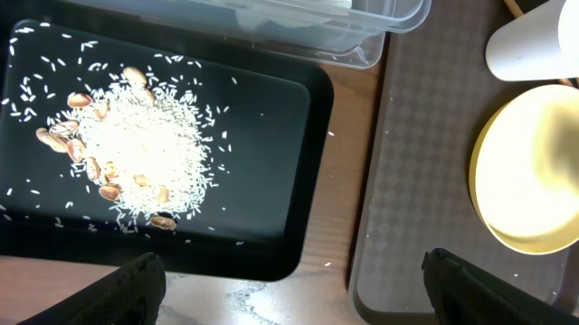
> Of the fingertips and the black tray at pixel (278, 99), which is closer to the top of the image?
the black tray at pixel (278, 99)
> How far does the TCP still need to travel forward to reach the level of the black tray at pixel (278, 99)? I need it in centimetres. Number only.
20.0
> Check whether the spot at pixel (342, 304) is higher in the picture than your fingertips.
no
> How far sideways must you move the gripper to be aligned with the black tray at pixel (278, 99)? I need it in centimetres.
left by 1.2
